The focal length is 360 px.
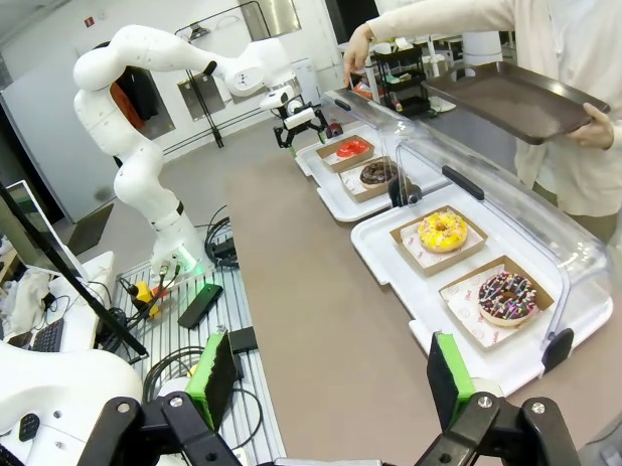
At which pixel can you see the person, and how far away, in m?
(554,43), 0.531 m

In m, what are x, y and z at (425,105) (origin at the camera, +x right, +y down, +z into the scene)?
(1.104, -1.245, 3.272)

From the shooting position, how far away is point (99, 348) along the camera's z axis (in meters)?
0.948

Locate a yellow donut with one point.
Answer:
(443, 230)

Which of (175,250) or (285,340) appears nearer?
(285,340)

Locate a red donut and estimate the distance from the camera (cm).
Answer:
(352,148), 102.7 cm

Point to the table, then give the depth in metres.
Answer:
(303, 294), 0.688 metres

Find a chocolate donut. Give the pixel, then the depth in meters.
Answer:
(378, 174), 0.885 meters

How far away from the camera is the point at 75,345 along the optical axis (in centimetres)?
89.9

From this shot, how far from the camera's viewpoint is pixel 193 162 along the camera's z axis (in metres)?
4.027

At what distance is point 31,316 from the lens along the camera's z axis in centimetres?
103.7

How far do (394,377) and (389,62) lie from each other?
3076mm

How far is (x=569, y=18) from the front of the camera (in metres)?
0.460

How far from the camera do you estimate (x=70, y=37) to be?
3.101 metres

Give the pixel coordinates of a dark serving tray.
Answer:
(503, 98)

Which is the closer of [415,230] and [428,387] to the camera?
[428,387]

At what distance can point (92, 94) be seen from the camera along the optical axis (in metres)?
0.761

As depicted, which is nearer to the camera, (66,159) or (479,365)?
(479,365)

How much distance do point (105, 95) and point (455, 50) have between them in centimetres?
349.7

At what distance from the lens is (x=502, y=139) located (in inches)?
100.69

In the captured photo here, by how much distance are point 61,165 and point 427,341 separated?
4.788 metres

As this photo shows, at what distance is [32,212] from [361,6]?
399.7 cm

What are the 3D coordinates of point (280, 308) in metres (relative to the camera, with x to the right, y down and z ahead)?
(-0.058, 0.142, 0.675)
